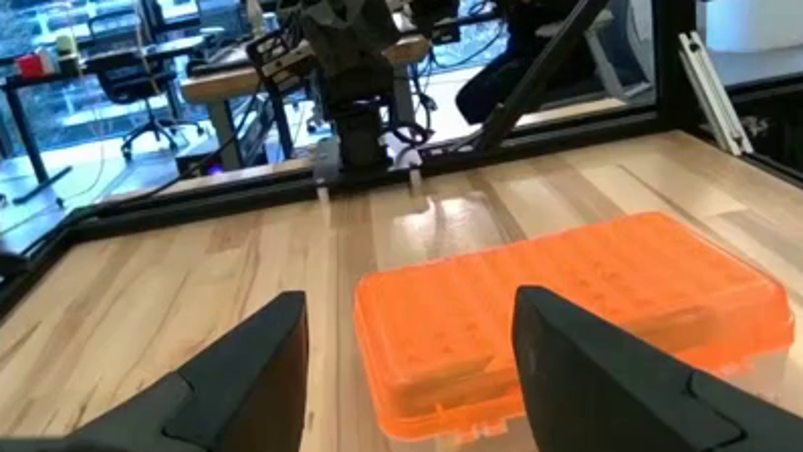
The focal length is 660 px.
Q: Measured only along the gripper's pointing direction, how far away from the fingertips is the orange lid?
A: I'd say 22.8 centimeters.
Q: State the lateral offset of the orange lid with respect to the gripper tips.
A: Looks like 13.9 centimeters to the right.
